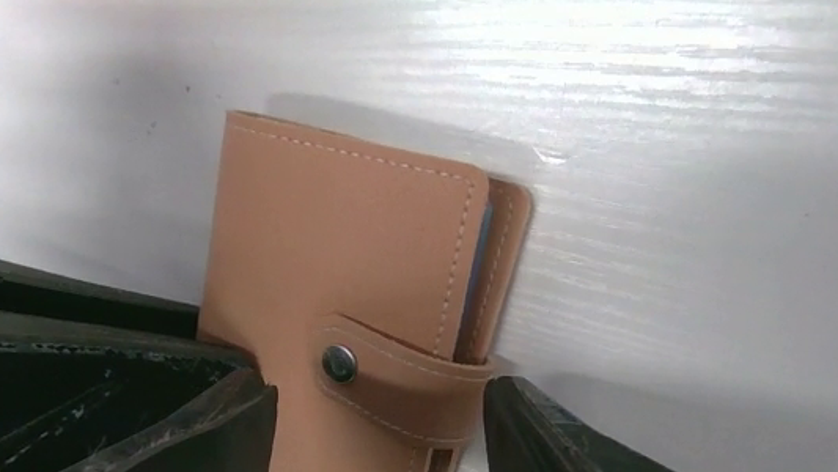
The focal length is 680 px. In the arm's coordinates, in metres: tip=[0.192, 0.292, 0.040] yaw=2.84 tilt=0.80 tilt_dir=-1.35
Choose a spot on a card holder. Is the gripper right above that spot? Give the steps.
Card holder: at (367, 233)
Where the gripper would land: (400, 374)
Gap right in the image ≈ -0.010 m
Gap up in the image ≈ 0.032 m
Image right, in the arm's axes = (cos(yaw), sin(yaw)) = (cos(2.84), sin(2.84)) = (-0.955, 0.297)
Image up, in the arm's axes = (-sin(yaw), cos(yaw)) = (-0.297, -0.955)
Move = gap right × image right + gap up × image up = -0.010 × (-0.955, 0.297) + 0.032 × (-0.297, -0.955) = (0.000, -0.034) m
Target = tip + move = (0.192, 0.292) + (0.000, -0.034) = (0.192, 0.258) m
Length of the move = √(0.000² + (-0.034)²) = 0.034 m
Lined up (within 0.02 m)? 0.034 ≥ 0.02, so no
